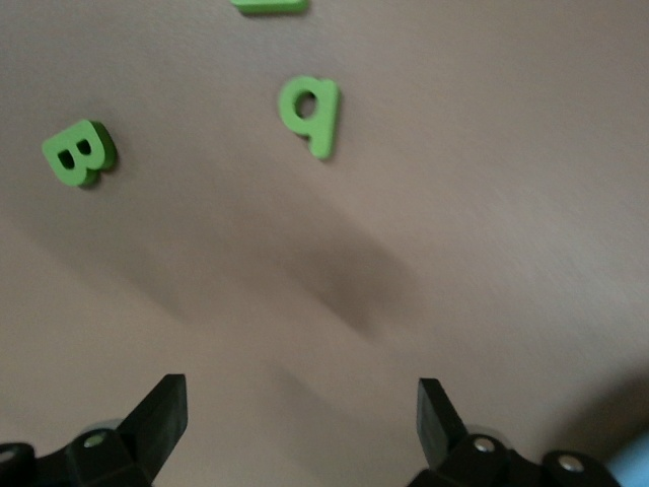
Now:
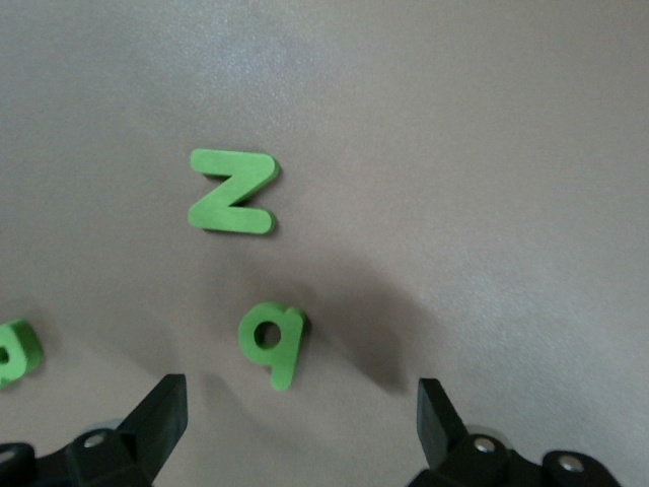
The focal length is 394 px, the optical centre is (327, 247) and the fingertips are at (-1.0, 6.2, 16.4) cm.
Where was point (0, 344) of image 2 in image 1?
[83, 138]
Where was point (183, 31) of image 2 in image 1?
out of view
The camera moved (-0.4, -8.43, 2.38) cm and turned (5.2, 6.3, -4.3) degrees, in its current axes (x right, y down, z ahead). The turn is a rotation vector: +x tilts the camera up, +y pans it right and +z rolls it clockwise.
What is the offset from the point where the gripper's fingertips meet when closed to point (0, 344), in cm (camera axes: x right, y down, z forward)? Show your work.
In image 1: (83, 138)
Lens distortion: small
Without the rotation = (83, 138) rotated by (-5.2, -6.3, 4.3) degrees = (34, 148)
Shift in y = 148 - 344 = -196 px
Pixels from centre = 148 - 247 = -99 px
Depth = (focal length * move down - pixels from centre * move ahead) / shift = (394 * (-8.43) - (-99) * 2.38) / (-196) = (-3321.42 - (-235.62)) / (-196) = -3085.8 / (-196) = 15.7 cm
Right of the camera: about -13.2 cm
Down from the camera: about 3.9 cm
Offset = (right, down, depth) - fingertips = (-13.2, 3.9, 15.7) - (-1.0, 6.2, 16.4) = (-12.2, -2.3, -0.7) cm
Is that point where the fingertips would close? no
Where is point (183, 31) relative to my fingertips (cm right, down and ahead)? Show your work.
In image 1: out of view, so can't triangulate
Estimated depth: about 14.6 cm
Right of the camera = (x - centre x) * depth / focal length = (183 - 327) * 14.6 / 394 = -5.3 cm
Down from the camera = (y - centre y) * depth / focal length = (31 - 247) * 14.6 / 394 = -8.0 cm
Offset = (right, down, depth) - fingertips = (-5.3, -8.0, 14.6) - (-1.0, 6.2, 16.4) = (-4.3, -14.2, -1.8) cm
Is that point where the fingertips would close? no
